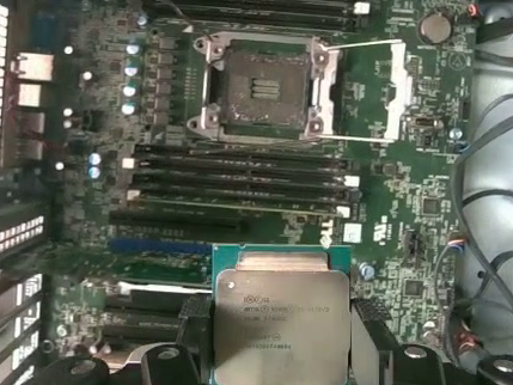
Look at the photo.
- Between the cpu and the green motherboard, which is nearer the lens?
A) the green motherboard
B) the cpu
- B) the cpu
- For the log: distance between the green motherboard at x=410, y=215 and the cpu at x=279, y=328?
A) 21.1 centimetres
B) 67.7 centimetres
C) 31.1 centimetres
D) 45.9 centimetres
- A) 21.1 centimetres
- What's the minimum gripper opening that fits around the dark square socket?
A) 3.3 centimetres
B) 5.7 centimetres
- B) 5.7 centimetres
- distance camera the dark square socket
A) 18.7 centimetres
B) 32.8 centimetres
- B) 32.8 centimetres
